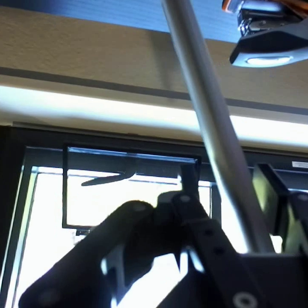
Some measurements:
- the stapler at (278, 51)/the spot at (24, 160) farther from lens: spot at (24, 160)
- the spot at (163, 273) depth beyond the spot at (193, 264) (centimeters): 50.8
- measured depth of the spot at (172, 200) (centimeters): 12.7
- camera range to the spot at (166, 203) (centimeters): 12.4
